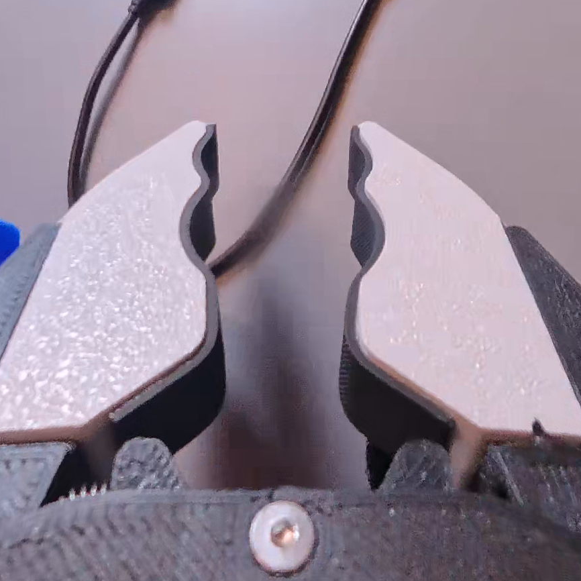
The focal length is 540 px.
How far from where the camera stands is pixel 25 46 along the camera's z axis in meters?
0.181

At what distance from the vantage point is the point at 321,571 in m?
0.055

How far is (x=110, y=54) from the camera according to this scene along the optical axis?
167mm

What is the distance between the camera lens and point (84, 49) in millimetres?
176

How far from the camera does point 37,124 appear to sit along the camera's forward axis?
0.177 metres

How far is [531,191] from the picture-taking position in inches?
5.69

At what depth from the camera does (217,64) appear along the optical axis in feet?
0.542
